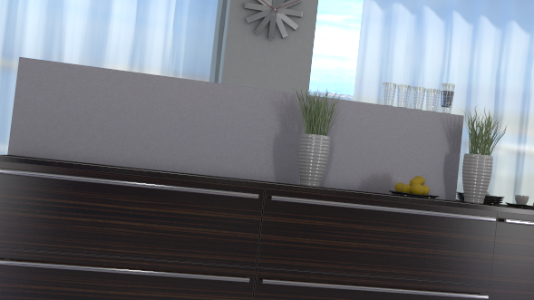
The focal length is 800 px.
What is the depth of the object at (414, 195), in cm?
388.7
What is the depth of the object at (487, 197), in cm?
445.8
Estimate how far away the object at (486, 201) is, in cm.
445.7
